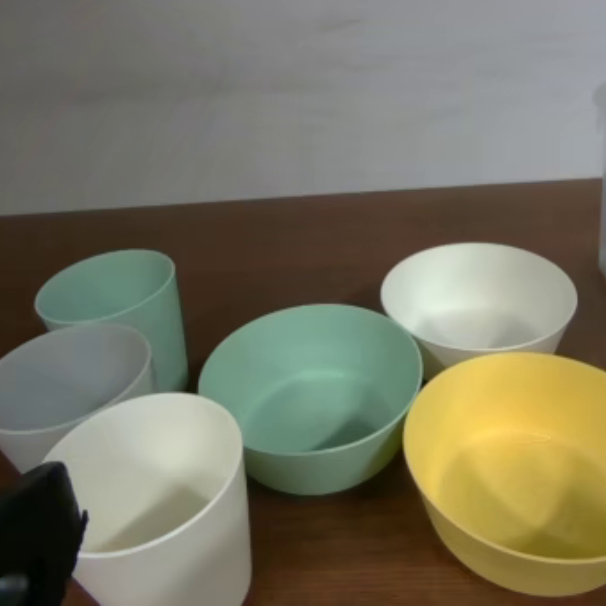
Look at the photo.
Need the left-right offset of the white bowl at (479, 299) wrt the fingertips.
right 8.5 cm

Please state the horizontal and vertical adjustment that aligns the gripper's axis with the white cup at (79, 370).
left 14.6 cm / down 9.9 cm

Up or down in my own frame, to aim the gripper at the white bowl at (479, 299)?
down

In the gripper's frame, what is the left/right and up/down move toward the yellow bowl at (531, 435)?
right 9.3 cm / down 14.0 cm

